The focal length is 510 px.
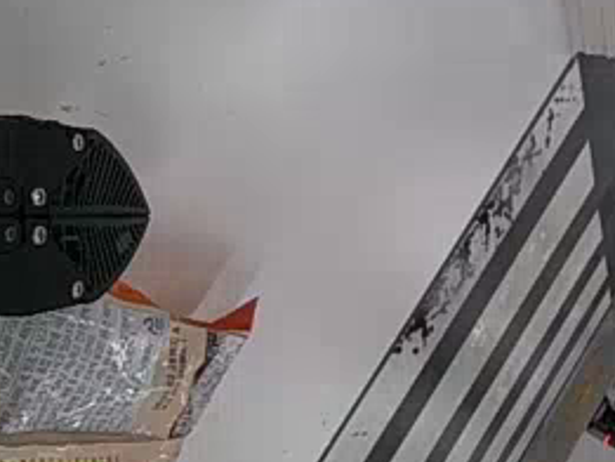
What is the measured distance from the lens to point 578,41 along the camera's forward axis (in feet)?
1.69

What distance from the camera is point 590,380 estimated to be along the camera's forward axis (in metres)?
6.16

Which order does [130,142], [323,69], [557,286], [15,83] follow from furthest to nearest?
[557,286] → [323,69] → [130,142] → [15,83]

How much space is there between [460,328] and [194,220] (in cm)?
268.4

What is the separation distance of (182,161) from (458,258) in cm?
224.9

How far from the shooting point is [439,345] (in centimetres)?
264.1

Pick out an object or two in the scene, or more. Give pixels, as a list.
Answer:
- packaging (69, 366)

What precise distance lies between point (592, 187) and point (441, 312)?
1.69 meters

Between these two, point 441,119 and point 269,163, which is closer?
point 269,163

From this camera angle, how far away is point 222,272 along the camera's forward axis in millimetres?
311

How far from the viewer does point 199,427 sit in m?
0.35

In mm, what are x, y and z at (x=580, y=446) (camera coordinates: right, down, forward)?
(3776, 2982, 7194)

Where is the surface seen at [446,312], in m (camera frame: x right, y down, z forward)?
(0.681, 0.398, 2.537)

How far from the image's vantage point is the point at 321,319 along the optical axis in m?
0.40

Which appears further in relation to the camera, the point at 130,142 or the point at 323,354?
the point at 323,354

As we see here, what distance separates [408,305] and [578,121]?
2697 mm

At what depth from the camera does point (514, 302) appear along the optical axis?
10.600ft

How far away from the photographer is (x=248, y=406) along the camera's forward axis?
0.38 metres
